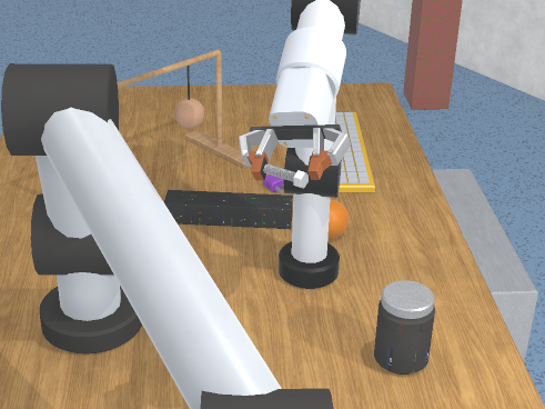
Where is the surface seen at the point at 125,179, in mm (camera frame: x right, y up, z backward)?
(-148, 25, -934)

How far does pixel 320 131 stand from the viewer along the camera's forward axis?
0.926 metres

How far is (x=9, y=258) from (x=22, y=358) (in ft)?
0.793

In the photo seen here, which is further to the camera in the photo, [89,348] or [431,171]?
[431,171]

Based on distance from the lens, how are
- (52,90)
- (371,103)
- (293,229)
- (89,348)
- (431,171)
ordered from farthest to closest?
(371,103) > (431,171) > (293,229) > (89,348) > (52,90)

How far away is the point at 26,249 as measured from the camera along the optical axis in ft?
4.609

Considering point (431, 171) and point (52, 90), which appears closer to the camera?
point (52, 90)

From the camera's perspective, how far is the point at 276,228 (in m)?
1.470

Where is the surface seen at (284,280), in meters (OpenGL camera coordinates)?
(0.018, -0.110, -1.340)

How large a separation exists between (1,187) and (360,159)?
624 millimetres

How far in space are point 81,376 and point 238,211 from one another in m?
0.408

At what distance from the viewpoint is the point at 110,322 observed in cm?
119.6

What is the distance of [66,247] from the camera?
3.705ft

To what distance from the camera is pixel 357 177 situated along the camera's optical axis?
1594 millimetres

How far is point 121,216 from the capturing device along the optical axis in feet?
2.974

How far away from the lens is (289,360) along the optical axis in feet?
3.910

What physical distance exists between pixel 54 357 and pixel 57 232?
0.573 feet
